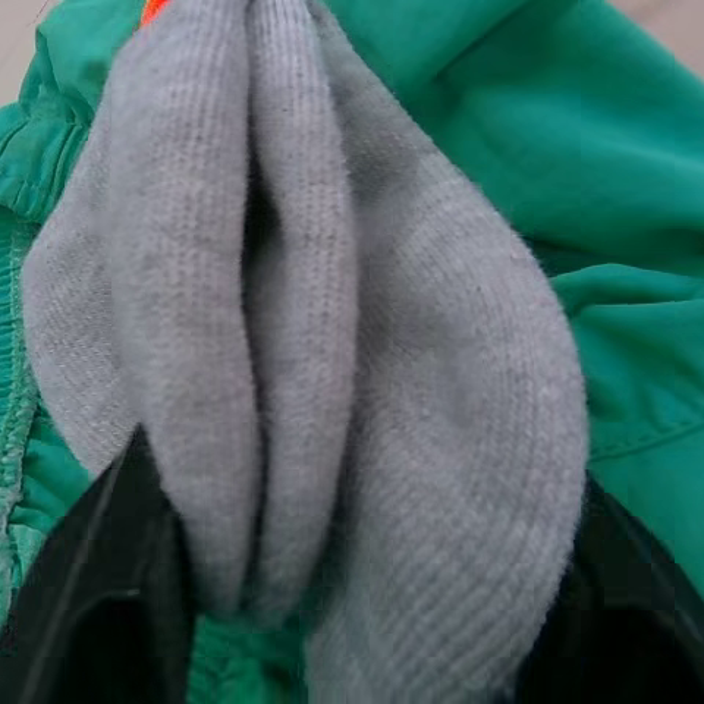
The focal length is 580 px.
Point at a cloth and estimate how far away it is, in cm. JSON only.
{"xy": [464, 453], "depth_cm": 6.2}
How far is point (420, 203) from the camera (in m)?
0.079
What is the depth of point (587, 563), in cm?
5.9
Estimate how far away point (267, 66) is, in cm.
7.5
